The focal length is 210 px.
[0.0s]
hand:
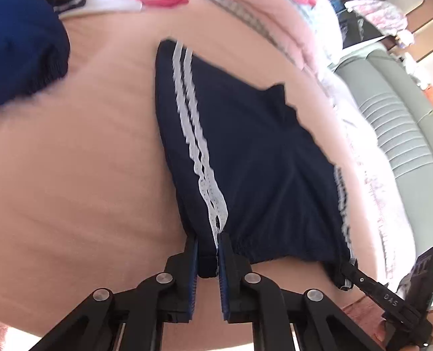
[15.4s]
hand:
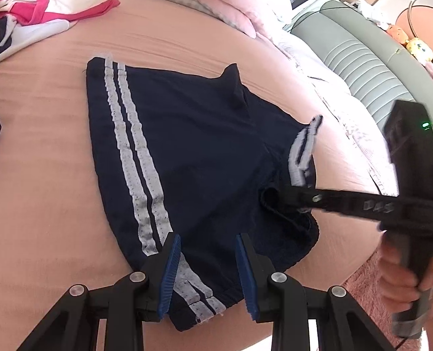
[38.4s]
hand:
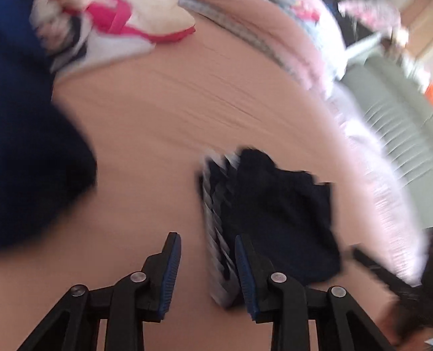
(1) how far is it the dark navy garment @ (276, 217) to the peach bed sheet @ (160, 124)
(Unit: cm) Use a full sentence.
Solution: The distance separating the dark navy garment @ (276, 217) and the peach bed sheet @ (160, 124) is roughly 15.4 cm.
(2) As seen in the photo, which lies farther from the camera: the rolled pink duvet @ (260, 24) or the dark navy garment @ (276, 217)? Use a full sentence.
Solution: Between the rolled pink duvet @ (260, 24) and the dark navy garment @ (276, 217), the more distant from the lens is the rolled pink duvet.
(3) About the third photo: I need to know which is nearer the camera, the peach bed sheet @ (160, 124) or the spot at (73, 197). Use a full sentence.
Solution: Of the peach bed sheet @ (160, 124) and the spot at (73, 197), the shallower in depth is the spot at (73, 197).
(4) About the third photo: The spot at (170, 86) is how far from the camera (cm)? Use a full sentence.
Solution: The estimated depth of the spot at (170, 86) from the camera is 24.7 cm.
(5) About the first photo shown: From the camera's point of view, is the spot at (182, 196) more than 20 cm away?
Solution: Nope
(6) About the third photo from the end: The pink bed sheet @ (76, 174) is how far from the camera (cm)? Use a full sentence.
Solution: Along the camera's viewing axis, the pink bed sheet @ (76, 174) is 12.3 cm out.
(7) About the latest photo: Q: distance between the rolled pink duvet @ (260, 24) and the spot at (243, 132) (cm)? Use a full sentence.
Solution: The estimated distance from the spot at (243, 132) to the rolled pink duvet @ (260, 24) is 51.1 cm.
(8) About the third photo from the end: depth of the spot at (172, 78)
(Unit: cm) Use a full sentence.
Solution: The photo places the spot at (172, 78) at a depth of 19.4 cm.
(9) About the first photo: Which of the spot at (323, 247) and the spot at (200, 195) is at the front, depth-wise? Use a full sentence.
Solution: Comparing how far the spot at (323, 247) and the spot at (200, 195) are from the camera, the nearer is the spot at (200, 195).
